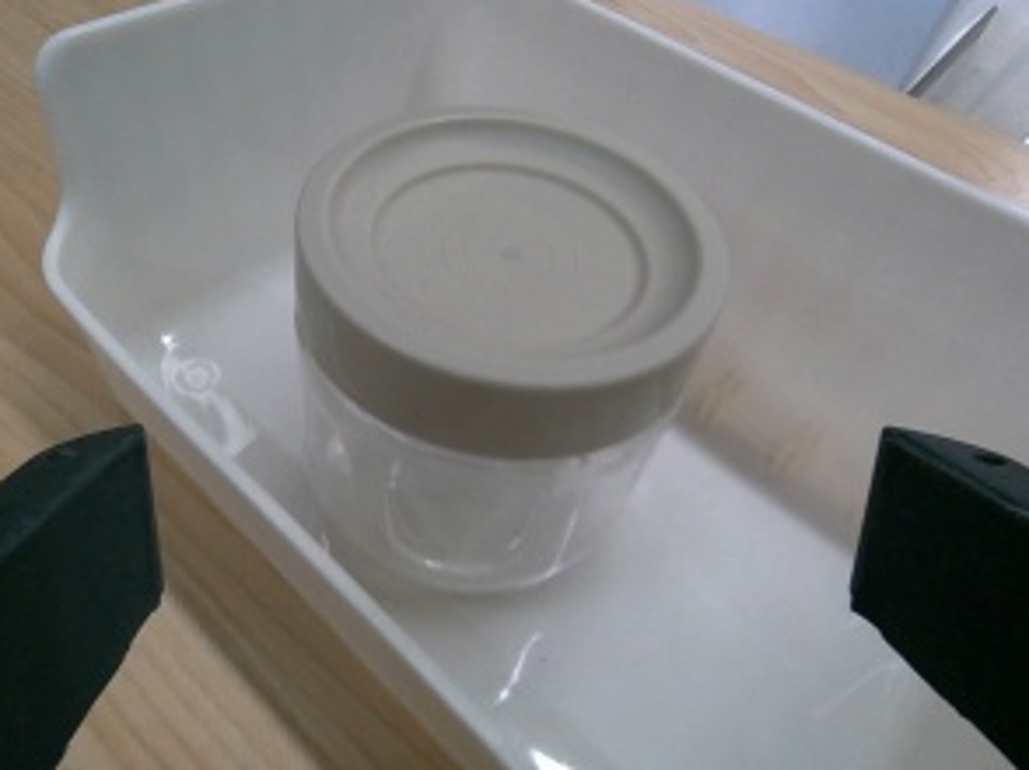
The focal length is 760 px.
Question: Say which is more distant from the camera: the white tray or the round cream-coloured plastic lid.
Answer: The white tray

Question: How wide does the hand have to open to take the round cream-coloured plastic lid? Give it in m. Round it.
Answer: 0.07 metres

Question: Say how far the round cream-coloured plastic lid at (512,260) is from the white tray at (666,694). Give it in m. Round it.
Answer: 0.11 metres

